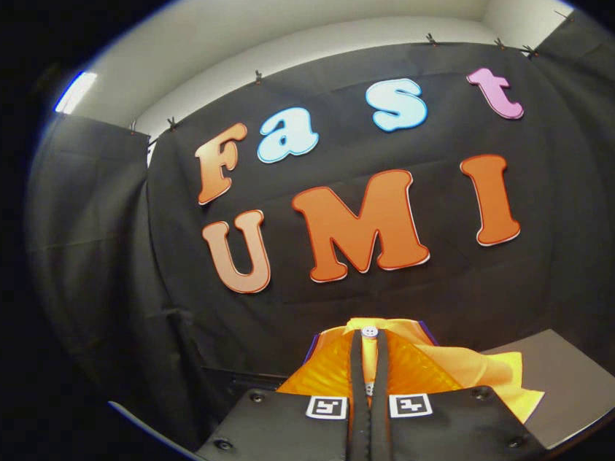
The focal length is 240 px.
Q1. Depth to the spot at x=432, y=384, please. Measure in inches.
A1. 3in.

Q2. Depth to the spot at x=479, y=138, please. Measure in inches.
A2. 23in.

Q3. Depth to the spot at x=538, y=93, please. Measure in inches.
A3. 18in.

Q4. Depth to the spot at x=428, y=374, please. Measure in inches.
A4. 3in.

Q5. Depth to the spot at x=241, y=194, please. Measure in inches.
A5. 35in.

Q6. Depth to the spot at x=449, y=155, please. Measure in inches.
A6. 24in.

